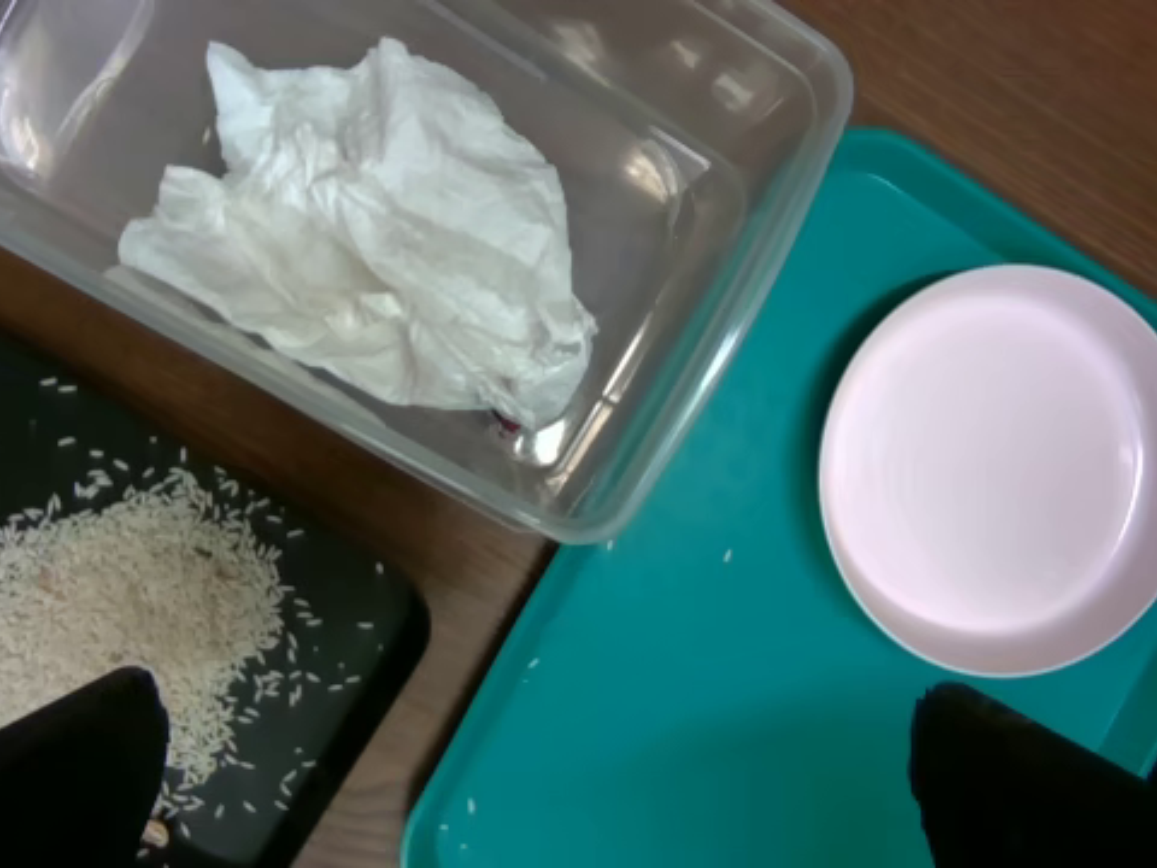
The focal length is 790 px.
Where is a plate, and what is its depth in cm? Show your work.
Pixel: (1008, 454)
Opposite edges: (1009, 266), (1009, 676)
Span in the image = 676 - 266 = 410 px
Physical span: about 19.2 cm
Distance from the camera = focal length * physical span / span in the image = 790 * 19.2 / 410 = 37.0 cm
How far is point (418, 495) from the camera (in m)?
0.348
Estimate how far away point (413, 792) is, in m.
0.353
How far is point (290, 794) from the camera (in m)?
0.345
